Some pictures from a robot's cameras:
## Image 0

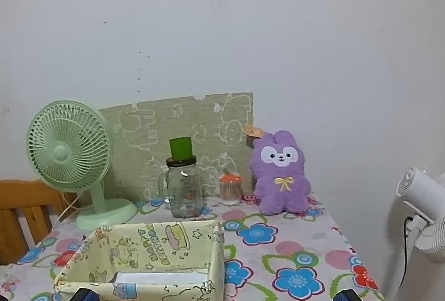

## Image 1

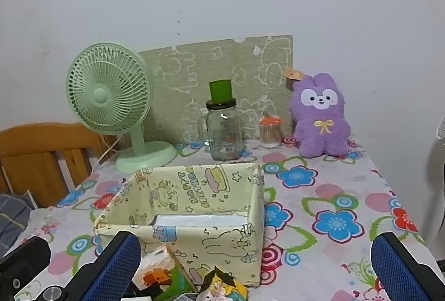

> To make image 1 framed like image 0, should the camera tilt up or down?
up
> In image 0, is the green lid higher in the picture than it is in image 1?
no
